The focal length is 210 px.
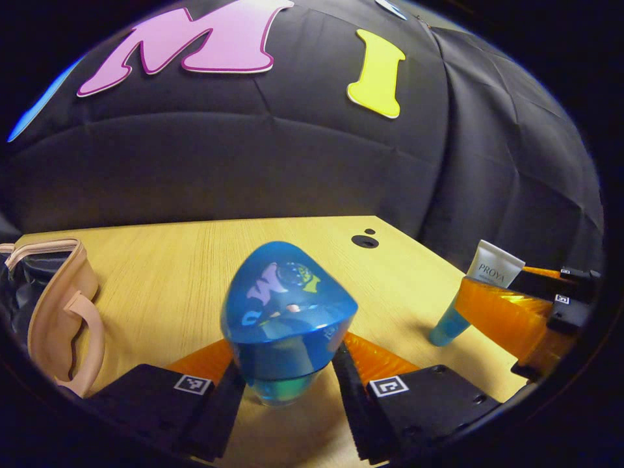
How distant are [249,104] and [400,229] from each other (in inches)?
22.22

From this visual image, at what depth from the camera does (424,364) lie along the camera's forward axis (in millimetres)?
155

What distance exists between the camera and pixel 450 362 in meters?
0.151

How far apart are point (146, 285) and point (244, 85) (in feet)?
1.244

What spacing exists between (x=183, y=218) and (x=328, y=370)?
40.1 centimetres

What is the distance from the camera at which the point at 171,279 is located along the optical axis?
0.236 metres

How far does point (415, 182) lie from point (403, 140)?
0.150 m

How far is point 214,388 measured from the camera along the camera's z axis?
58mm

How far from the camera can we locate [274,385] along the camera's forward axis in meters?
0.078

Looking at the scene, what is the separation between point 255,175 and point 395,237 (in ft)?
1.125

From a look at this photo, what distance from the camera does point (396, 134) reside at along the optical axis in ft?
1.381

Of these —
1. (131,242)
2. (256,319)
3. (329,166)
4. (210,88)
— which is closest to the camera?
(256,319)

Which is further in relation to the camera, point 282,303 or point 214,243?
point 214,243

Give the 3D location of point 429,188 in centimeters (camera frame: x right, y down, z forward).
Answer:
(36.5, -15.9, 56.6)

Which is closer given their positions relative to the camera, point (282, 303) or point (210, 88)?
point (282, 303)

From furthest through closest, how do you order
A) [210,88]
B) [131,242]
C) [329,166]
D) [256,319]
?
1. [329,166]
2. [131,242]
3. [210,88]
4. [256,319]

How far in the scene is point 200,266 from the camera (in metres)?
0.277

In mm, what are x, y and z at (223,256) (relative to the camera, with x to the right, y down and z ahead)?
(-138, 40, 310)

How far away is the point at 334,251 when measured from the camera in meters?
0.369

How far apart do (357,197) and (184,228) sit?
40.5 centimetres

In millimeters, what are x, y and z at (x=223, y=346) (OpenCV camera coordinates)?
(-55, 80, 105)

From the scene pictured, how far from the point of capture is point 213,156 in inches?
12.49

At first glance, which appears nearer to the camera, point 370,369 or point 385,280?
point 370,369
